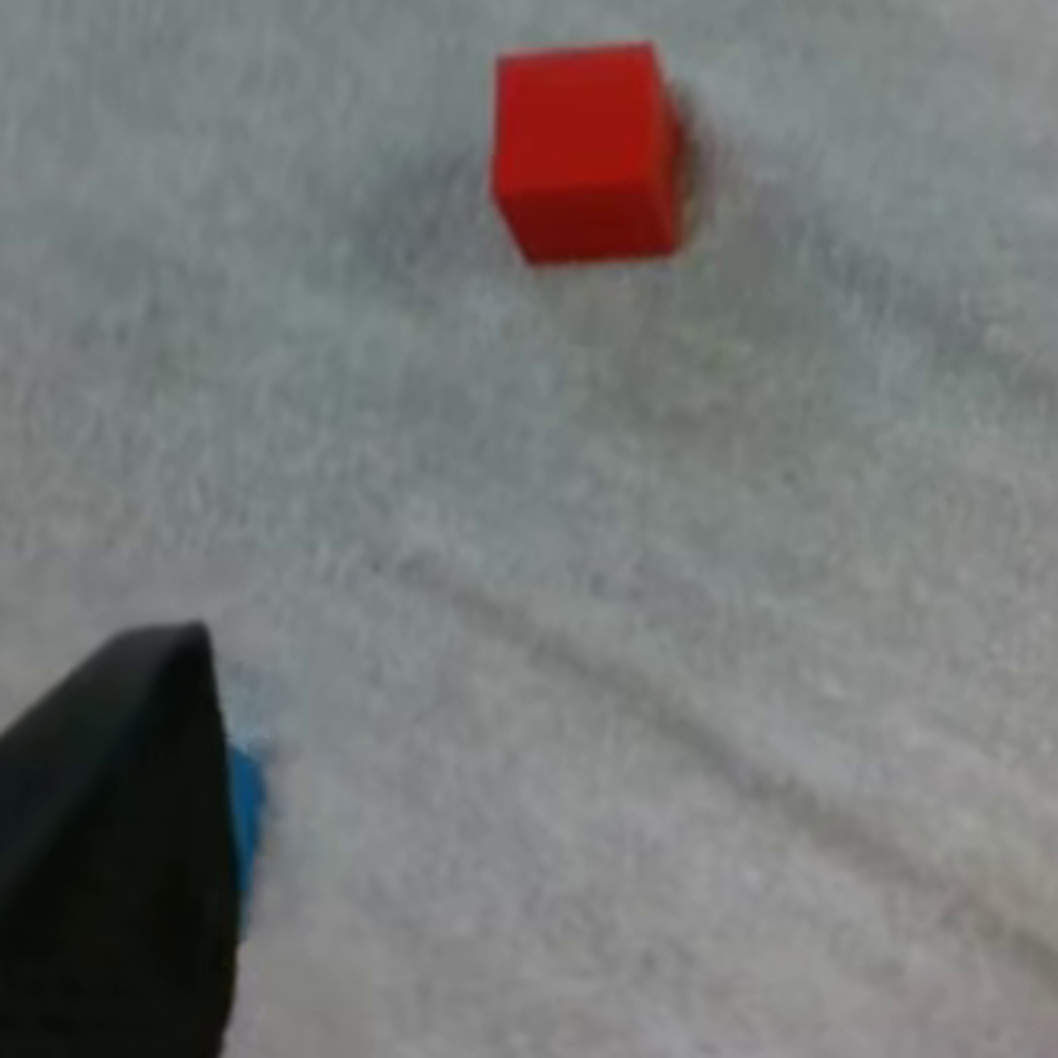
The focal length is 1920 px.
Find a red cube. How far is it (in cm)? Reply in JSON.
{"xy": [587, 118], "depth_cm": 46.0}
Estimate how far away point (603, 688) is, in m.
0.44
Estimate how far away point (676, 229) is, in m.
0.48
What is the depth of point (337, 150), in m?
0.52
